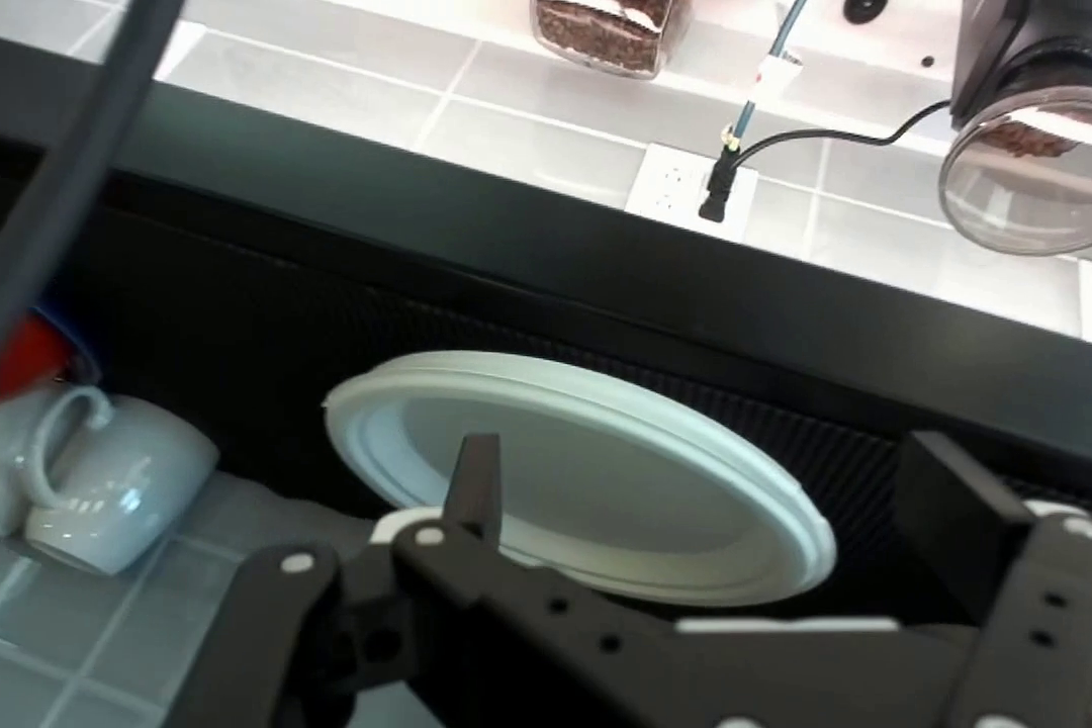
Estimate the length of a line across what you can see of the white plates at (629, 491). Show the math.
Physical span ~ 20.6 cm
Endpoints: (341, 384), (832, 567)
Apparent span = sqrt((832 - 341)**2 + (567 - 384)**2) = 524 px
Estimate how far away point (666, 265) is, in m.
0.264
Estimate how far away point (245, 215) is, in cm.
27.2
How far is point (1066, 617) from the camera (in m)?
0.088
